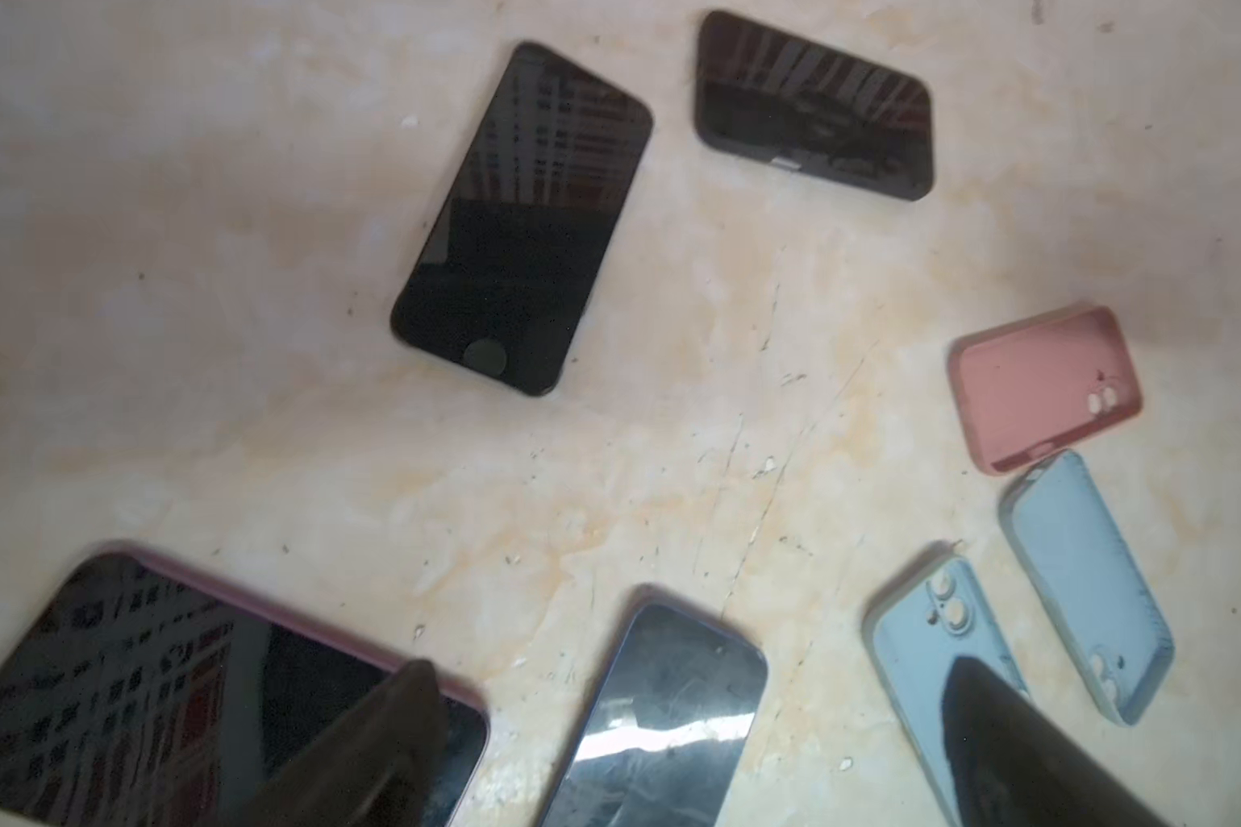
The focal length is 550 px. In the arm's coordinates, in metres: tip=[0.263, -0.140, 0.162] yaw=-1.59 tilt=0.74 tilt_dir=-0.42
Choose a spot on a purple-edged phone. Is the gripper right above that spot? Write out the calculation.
Purple-edged phone: pixel (157, 691)
Where the gripper would land: (565, 583)
Offset right in the picture ≈ -0.134 m
Offset up in the picture ≈ -0.027 m
Picture right, in the arm's axes = (cos(yaw), sin(yaw)) = (cos(-1.59), sin(-1.59)) = (-0.019, -1.000)
Picture up, in the arm's axes = (-sin(yaw), cos(yaw)) = (1.000, -0.019)
Move = offset right · picture right + offset up · picture up = -0.134 · (-0.019, -1.000) + (-0.027) · (1.000, -0.019) = (-0.024, 0.135) m
Target = tip + move = (0.263, -0.140) + (-0.024, 0.135) = (0.239, -0.005) m
Length of the move = √((-0.024)² + 0.135²) = 0.137 m
Lined up (within 0.02 m)? 0.137 ≥ 0.02, so no
